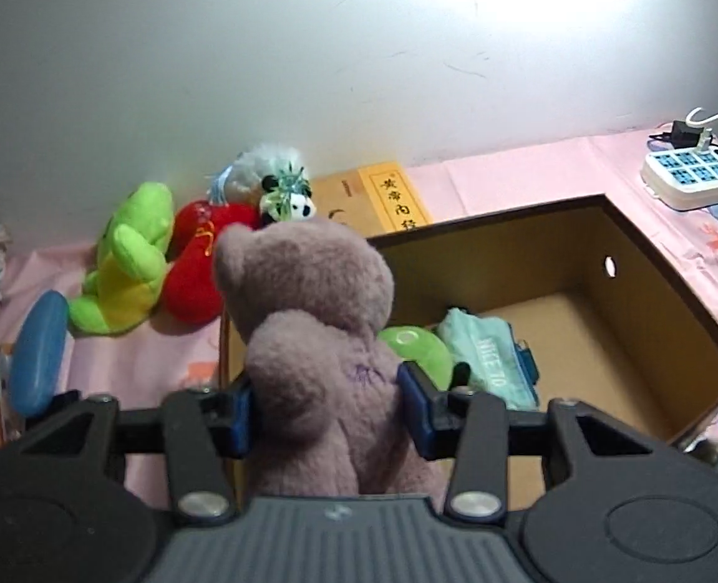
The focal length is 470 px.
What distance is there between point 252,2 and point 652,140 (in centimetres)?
60.2

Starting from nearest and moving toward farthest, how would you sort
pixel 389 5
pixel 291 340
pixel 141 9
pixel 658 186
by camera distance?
pixel 291 340 < pixel 141 9 < pixel 389 5 < pixel 658 186

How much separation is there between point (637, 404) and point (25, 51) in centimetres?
72.4

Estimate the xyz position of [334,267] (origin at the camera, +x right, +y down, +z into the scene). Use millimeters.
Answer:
(-7, -7, 130)

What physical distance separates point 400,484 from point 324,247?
0.238 ft

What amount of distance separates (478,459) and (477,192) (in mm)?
524

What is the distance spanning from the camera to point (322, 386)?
0.382 feet

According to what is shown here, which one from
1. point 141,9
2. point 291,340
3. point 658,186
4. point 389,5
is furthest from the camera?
point 658,186

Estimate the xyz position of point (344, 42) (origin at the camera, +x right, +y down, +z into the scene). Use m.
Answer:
(-0.015, -0.284, 0.477)

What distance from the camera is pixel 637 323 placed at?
1.136 feet

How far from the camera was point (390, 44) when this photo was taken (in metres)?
0.49

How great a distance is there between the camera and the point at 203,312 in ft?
1.46

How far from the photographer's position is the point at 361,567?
5.2cm

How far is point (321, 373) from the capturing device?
0.12 meters

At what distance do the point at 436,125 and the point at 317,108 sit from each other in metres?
0.16

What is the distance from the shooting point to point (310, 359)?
0.12 m

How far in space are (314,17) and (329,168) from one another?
0.20 m

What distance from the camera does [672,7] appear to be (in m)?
0.50

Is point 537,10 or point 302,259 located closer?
point 302,259

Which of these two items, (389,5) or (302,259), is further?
(389,5)

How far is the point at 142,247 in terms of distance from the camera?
0.42 m

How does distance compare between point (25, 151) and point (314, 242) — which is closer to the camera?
point (314, 242)

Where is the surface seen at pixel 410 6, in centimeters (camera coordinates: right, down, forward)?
(6.2, -32.6, 46.1)
